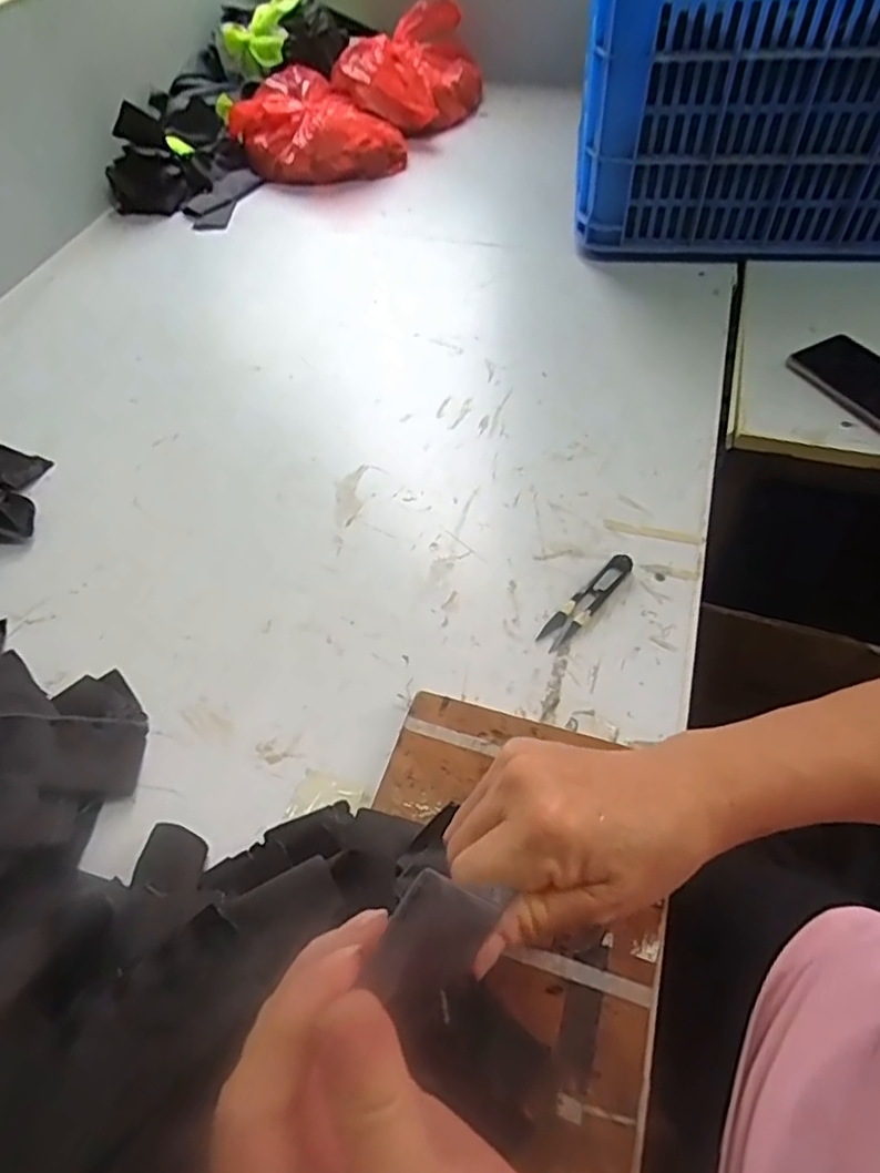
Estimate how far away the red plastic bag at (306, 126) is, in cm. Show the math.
Endpoints: (229, 131), (401, 133)
Physical span: about 25.3 cm
Span in the image = sqrt((401 - 229)^2 + (133 - 131)^2) = 172 px
Focal length: about 670 px
Distance = focal length * physical span / span in the image = 670 * 25.3 / 172 = 98.6 cm
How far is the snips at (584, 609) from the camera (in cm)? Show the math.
Endpoints: (538, 641), (625, 555)
Physical span: about 9.4 cm
Span in the image = sqrt((625 - 538)^2 + (641 - 555)^2) = 122 px
Distance = focal length * physical span / span in the image = 670 * 9.4 / 122 = 51.6 cm
